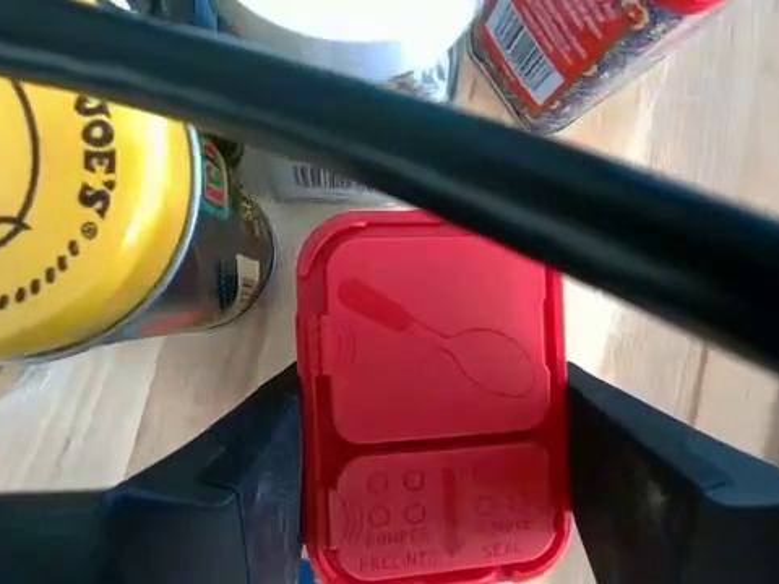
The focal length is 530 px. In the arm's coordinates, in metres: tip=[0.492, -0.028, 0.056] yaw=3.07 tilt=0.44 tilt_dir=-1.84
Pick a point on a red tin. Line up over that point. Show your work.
Red tin: pixel (432, 341)
Where the gripper would land: (435, 384)
Gap right in the image ≈ -0.007 m
Gap up in the image ≈ 0.010 m
Image right, in the arm's axes = (cos(yaw), sin(yaw)) = (cos(3.07), sin(3.07)) = (-0.997, 0.072)
Image up, in the arm's axes = (-sin(yaw), cos(yaw)) = (-0.072, -0.997)
Move = gap right × image right + gap up × image up = -0.007 × (-0.997, 0.072) + 0.010 × (-0.072, -0.997) = (0.006, -0.010) m
New position = tip + move = (0.492, -0.028) + (0.006, -0.010) = (0.498, -0.038) m
Distance to move = √(0.006² + (-0.010)²) = 0.012 m
Lined up to begin with (within 0.02 m)? 0.012 < 0.02, so yes
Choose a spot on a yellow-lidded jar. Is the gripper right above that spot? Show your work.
Yellow-lidded jar: pixel (8, 195)
Where the gripper would land: (435, 384)
Gap right in the image ≈ -0.056 m
Gap up in the image ≈ 0.025 m
Image right, in the arm's axes = (cos(yaw), sin(yaw)) = (cos(3.07), sin(3.07)) = (-0.997, 0.072)
Image up, in the arm's axes = (-sin(yaw), cos(yaw)) = (-0.072, -0.997)
Move = gap right × image right + gap up × image up = -0.056 × (-0.997, 0.072) + 0.025 × (-0.072, -0.997) = (0.054, -0.029) m
New position = tip + move = (0.492, -0.028) + (0.054, -0.029) = (0.546, -0.057) m
Distance to move = √(0.054² + (-0.029)²) = 0.061 m
Lined up (within 0.02 m)? 0.061 ≥ 0.02, so no
